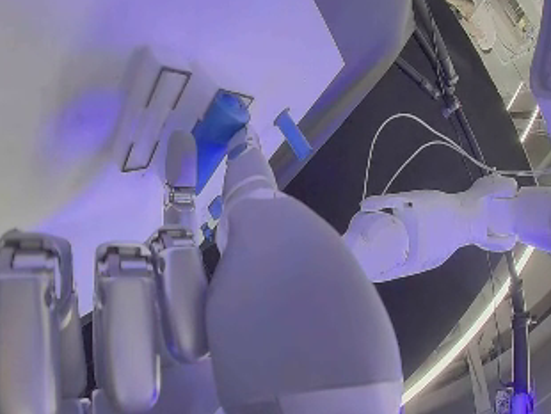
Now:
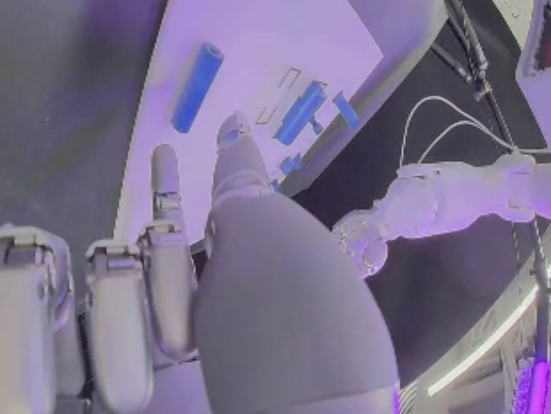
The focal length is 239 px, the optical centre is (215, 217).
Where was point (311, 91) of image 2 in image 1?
[219, 111]
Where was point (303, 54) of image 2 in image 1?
[201, 46]
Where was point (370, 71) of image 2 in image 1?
[326, 86]
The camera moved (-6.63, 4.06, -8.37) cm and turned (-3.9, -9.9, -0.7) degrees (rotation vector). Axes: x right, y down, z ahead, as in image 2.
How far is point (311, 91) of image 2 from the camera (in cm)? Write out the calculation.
In image 1: (219, 111)
Lens distortion: too large to triangulate
Depth ≈ 20.2 cm
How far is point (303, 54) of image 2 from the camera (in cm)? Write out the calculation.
In image 1: (201, 46)
Lens distortion: too large to triangulate
Depth ≈ 18.8 cm
